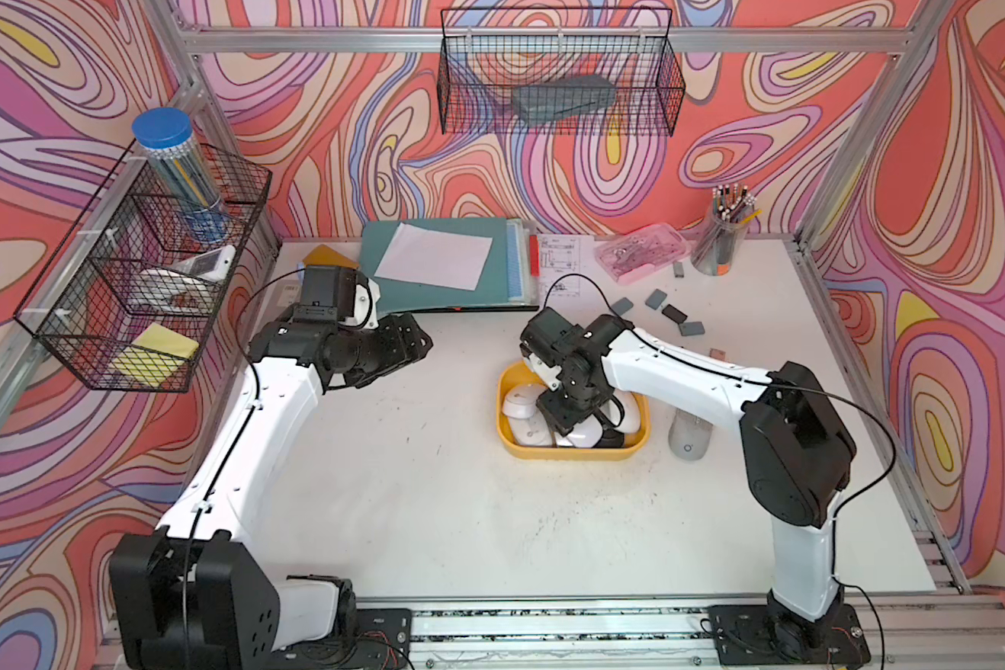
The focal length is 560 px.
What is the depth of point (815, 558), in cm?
57.1
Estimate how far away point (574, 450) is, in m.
0.889
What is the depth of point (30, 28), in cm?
64.6
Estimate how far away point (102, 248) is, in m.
0.708
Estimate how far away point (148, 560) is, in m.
0.395
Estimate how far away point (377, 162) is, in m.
1.119
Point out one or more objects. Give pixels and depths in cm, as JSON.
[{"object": "blue lid pencil jar", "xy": [174, 153], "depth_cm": 72.5}, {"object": "aluminium base rail", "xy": [471, 663], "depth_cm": 73.5}, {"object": "yellow sticky notes", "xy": [158, 353], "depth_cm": 64.0}, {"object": "dark eraser in basket", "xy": [536, 103], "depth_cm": 90.4}, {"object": "white tape dispenser", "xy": [187, 284], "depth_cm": 71.8}, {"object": "white paper sheet", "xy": [422, 255], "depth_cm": 116.6}]
